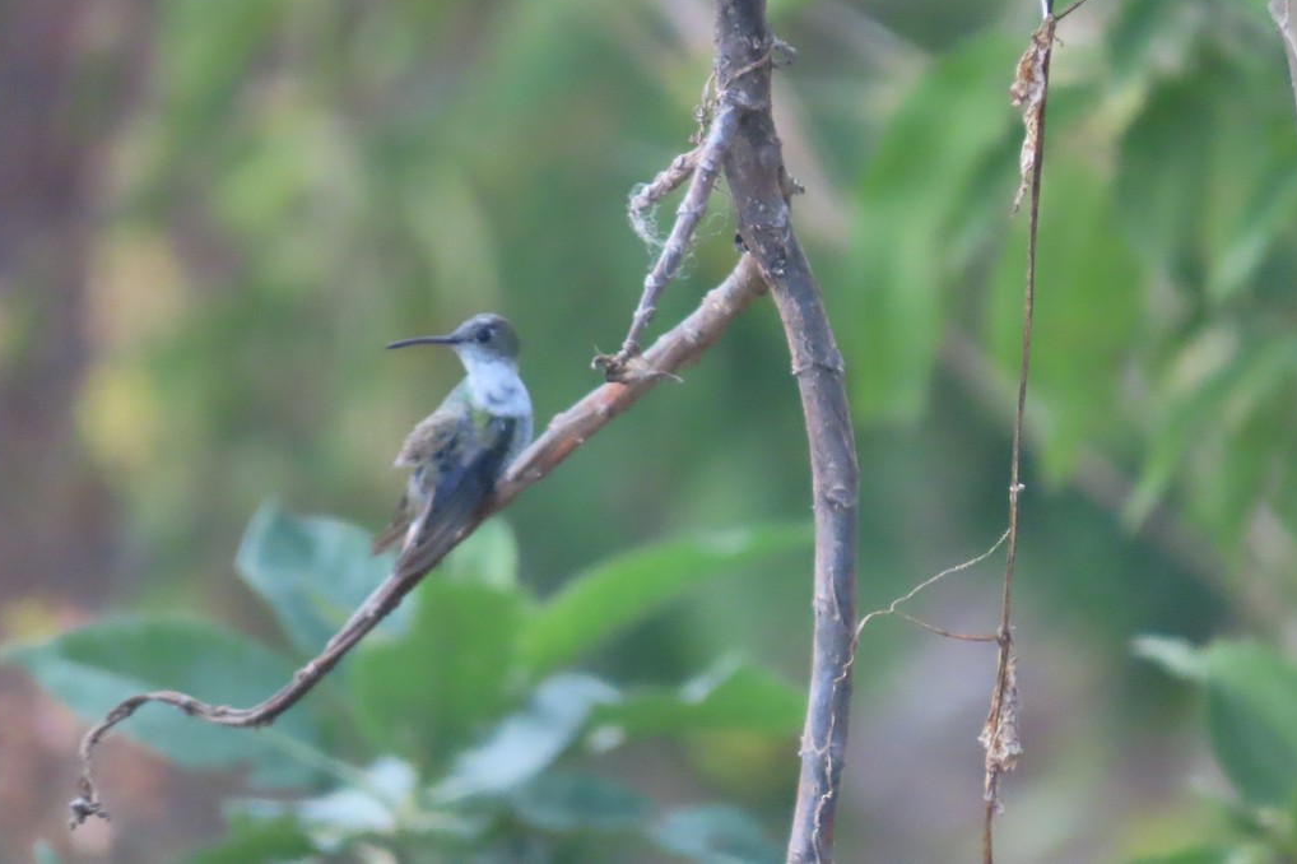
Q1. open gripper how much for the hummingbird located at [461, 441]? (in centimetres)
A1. about 2.8 cm

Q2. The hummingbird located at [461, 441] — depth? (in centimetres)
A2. about 64.4 cm

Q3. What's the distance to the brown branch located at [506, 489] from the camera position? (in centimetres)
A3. about 62.3 cm

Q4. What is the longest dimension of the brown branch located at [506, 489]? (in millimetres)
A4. about 237 mm

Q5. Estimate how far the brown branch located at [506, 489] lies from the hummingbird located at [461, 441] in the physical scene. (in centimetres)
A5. about 2.8 cm

